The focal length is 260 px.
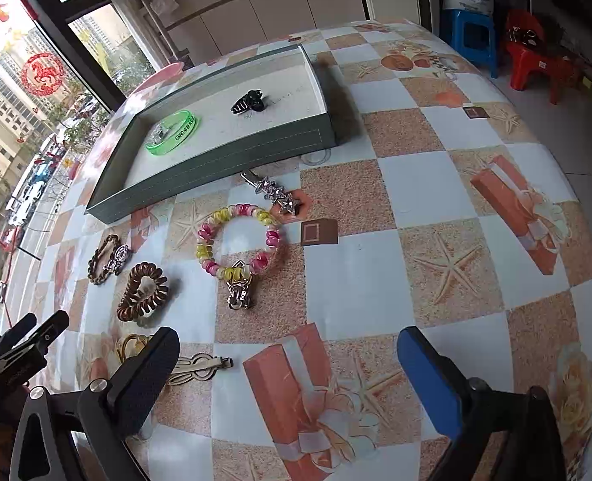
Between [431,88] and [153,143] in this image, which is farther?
[153,143]

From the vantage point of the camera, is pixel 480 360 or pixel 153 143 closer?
pixel 480 360

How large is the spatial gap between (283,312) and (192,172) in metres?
0.15

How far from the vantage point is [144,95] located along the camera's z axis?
472mm

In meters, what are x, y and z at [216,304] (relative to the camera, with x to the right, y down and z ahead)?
(-0.056, 0.044, 0.171)

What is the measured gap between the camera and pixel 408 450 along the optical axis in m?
0.10

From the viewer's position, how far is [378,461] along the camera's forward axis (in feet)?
0.32

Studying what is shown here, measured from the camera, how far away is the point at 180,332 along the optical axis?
16.8 cm

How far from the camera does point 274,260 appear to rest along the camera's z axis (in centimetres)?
17.3

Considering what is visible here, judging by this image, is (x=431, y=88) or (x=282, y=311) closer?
(x=282, y=311)

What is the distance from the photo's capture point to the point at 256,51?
40.2 cm

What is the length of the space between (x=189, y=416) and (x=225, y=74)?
408mm

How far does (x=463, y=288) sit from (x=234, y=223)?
0.17 m

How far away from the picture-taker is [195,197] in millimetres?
230

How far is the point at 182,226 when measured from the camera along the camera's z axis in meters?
0.22

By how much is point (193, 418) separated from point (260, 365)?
64 mm

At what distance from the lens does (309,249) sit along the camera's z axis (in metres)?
0.17

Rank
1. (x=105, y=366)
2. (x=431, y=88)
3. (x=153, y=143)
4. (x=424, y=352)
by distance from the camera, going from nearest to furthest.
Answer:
(x=424, y=352)
(x=105, y=366)
(x=431, y=88)
(x=153, y=143)

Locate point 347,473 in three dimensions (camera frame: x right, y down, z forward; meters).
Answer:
(0.030, 0.128, 0.098)

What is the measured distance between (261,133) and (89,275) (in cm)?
24.3

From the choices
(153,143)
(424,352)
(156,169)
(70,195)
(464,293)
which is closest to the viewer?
(424,352)

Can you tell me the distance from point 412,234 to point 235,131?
20.7 centimetres

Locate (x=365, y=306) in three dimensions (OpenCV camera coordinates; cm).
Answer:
(4.1, 3.8, 14.4)
